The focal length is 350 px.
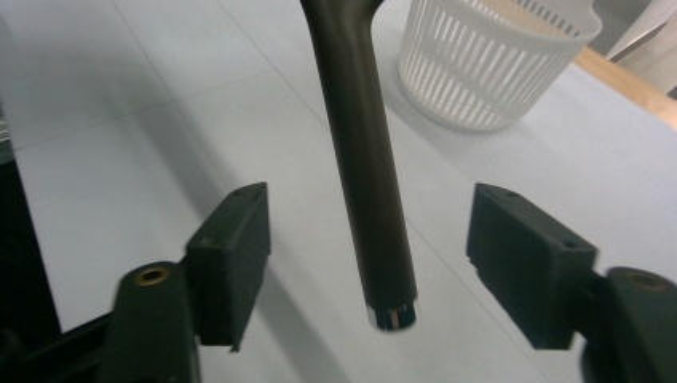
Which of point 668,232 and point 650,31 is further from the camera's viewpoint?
point 650,31

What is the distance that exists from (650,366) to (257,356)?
16.9cm

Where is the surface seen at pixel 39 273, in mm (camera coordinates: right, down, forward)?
(-168, 47, 194)

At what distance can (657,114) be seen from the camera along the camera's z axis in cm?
38.1

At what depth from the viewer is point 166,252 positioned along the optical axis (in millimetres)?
205

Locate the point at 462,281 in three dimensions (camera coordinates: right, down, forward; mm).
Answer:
(79, 57, 219)

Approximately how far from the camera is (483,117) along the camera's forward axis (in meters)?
0.282

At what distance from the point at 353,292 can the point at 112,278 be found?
5.39 inches

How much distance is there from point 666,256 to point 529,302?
26.2cm

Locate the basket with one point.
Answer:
(487, 64)

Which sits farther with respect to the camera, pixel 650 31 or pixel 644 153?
pixel 650 31

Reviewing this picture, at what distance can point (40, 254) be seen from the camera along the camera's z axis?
200 mm

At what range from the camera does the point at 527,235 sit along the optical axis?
0.251ft

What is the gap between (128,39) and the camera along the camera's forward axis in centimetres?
31.2

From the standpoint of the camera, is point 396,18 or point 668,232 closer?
point 668,232

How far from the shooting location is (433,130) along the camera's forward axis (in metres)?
0.295

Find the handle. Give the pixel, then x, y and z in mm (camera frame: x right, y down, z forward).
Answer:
[360,144], at (7, -14, 104)

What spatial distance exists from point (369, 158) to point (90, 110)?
0.255m

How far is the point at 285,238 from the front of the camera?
22.0 cm
